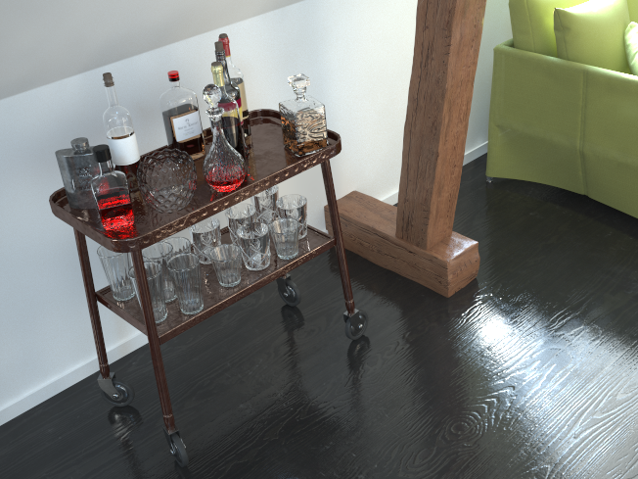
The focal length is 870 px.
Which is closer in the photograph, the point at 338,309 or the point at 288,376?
the point at 288,376

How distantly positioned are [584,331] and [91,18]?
1.77 meters

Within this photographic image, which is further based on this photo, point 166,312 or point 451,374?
point 451,374

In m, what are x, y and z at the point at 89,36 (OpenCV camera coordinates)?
(-0.61, -0.54, 2.35)

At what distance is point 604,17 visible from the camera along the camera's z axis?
3.25m

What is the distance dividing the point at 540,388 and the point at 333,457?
671 mm

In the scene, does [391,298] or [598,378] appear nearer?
[598,378]

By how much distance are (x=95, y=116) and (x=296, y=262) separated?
2.35 ft

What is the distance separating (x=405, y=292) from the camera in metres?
3.09

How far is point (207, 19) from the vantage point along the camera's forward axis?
266 centimetres

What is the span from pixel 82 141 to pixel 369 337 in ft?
3.78

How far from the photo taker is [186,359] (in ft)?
9.44

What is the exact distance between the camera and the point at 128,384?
2.66 m

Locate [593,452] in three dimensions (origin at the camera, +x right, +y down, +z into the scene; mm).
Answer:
(758, 587, 2349)

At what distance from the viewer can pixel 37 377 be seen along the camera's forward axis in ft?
8.96

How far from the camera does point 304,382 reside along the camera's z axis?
8.92ft

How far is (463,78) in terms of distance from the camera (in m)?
2.68

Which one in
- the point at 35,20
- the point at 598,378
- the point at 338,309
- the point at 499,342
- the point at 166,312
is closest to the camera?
the point at 35,20

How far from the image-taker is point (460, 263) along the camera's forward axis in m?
3.01

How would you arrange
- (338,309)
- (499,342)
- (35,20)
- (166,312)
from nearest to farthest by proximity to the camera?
(35,20), (166,312), (499,342), (338,309)

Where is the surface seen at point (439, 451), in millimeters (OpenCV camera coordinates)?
(339, 593, 2411)

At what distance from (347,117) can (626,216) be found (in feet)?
3.88

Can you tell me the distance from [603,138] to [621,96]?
0.19m
